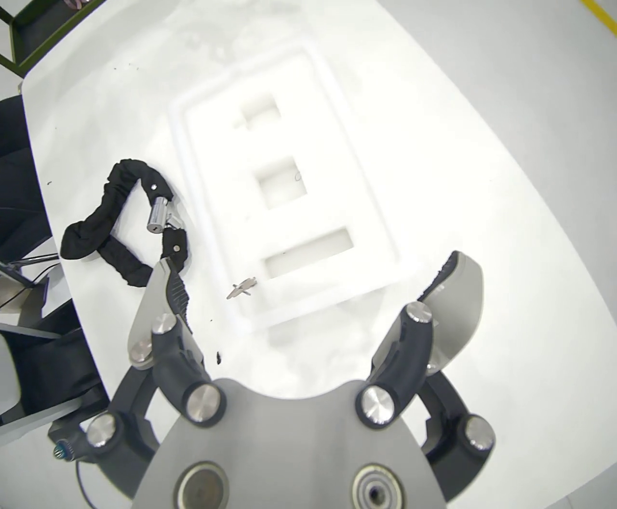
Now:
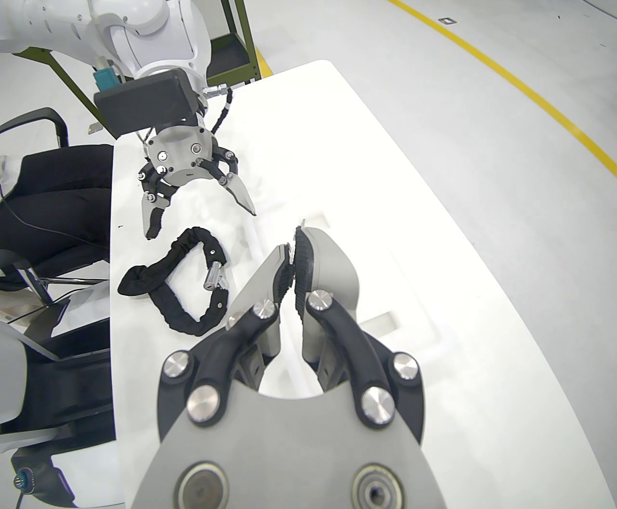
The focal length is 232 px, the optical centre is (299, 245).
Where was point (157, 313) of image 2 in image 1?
[113, 271]
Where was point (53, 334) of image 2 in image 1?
[43, 315]
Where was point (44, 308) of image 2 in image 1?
[26, 291]
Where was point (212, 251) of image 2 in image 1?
[153, 186]
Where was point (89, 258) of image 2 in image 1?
[46, 230]
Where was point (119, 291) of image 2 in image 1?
[63, 256]
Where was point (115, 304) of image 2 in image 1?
[70, 271]
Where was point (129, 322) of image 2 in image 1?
[90, 286]
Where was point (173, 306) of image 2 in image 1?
[126, 260]
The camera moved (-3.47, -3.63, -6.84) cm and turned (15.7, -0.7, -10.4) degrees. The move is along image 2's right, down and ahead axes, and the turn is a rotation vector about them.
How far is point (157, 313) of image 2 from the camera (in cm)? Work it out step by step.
In image 1: (113, 271)
Lens distortion: small
Corrected for the turn = (113, 271) rotated by (-15.7, 0.7, 10.4) degrees = (101, 302)
Parallax in x = 101 - 157 = -56 px
Pixels from centre = 101 - 299 = -198 px
Depth = (focal length · move right - pixels from centre · move ahead) / parallax = (232 · (-3.47) - (-198) · (-6.84)) / (-56) = (-805.04 - 1354.32) / (-56) = -2159.36 / (-56) = 38.6 cm
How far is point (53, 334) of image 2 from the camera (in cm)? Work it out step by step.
In image 1: (43, 315)
Lens distortion: too large to triangulate
Depth by eye ≈ 63.0 cm
